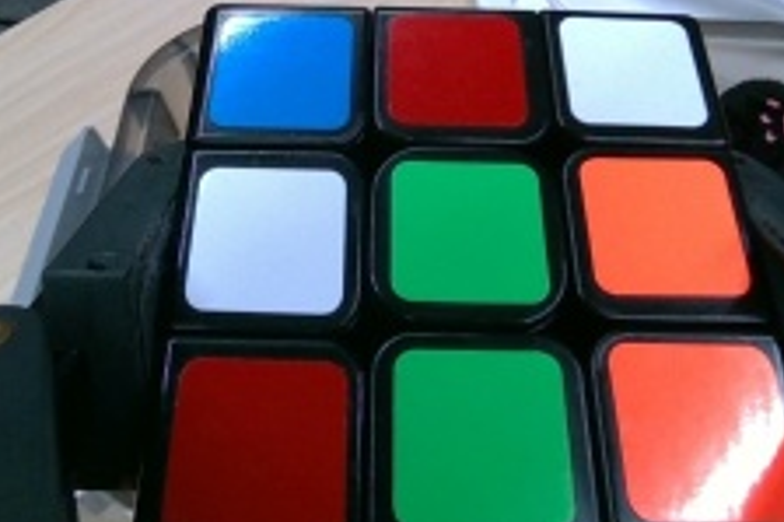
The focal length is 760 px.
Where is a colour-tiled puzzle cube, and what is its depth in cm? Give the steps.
Position in the image: (470, 275)
Edge pixels: (173, 287), (768, 287)
Size in the image = 768 − 173 = 595 px
Actual size ≈ 6.1 cm
Depth = focal length × actual size / size in the image = 760 × 6.1 / 595 = 7.8 cm
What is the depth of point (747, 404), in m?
0.07
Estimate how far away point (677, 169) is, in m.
0.09
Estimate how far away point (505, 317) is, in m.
0.08
